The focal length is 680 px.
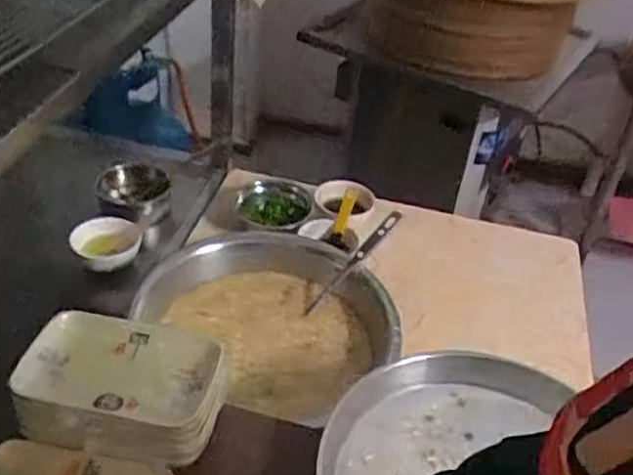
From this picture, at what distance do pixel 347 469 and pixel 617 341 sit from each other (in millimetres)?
658

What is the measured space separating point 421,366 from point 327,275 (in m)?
0.310

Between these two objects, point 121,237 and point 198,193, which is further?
point 198,193

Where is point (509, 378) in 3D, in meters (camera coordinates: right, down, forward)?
(0.228, 0.167, 0.804)

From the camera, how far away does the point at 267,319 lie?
99.1 centimetres

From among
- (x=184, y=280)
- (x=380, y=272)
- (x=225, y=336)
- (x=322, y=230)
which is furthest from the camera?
(x=380, y=272)

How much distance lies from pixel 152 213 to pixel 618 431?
1052 millimetres

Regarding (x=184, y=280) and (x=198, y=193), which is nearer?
(x=184, y=280)

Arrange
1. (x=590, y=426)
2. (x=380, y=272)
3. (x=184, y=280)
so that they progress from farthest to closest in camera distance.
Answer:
1. (x=380, y=272)
2. (x=184, y=280)
3. (x=590, y=426)

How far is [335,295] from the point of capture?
39.07 inches

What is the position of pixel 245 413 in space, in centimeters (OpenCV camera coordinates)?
(-7.6, 19.0, 73.5)

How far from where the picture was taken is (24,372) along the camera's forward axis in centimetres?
66.4

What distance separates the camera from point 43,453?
2.198 ft

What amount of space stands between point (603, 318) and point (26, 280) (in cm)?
94.3

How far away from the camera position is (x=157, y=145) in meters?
1.388

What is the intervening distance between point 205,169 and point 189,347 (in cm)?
70.2

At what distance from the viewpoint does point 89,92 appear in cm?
139.6

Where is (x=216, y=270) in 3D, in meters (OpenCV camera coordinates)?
(-0.156, 0.051, 1.060)

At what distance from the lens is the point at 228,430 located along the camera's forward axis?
0.714 meters

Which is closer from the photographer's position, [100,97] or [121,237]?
[121,237]

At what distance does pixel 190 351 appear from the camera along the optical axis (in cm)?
70.4

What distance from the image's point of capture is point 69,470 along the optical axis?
2.178ft

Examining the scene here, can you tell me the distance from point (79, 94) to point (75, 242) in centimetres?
44.2
